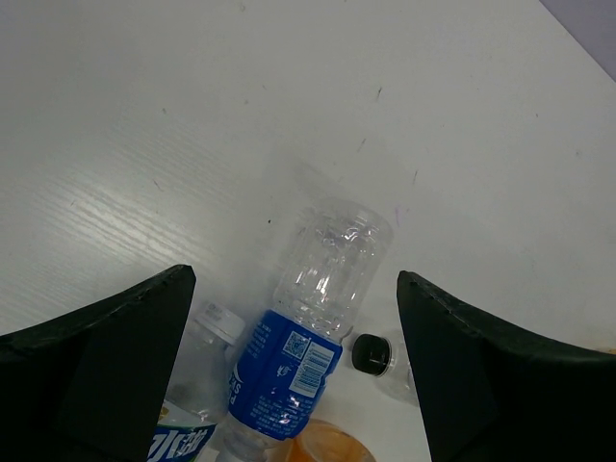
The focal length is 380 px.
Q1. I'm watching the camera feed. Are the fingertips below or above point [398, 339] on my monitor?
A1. Above

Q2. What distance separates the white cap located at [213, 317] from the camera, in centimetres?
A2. 24.0 centimetres

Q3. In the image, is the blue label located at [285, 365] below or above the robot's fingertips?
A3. Below

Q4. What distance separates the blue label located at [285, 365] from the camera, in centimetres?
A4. 23.8 centimetres

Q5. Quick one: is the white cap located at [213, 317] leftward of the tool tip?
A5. Yes

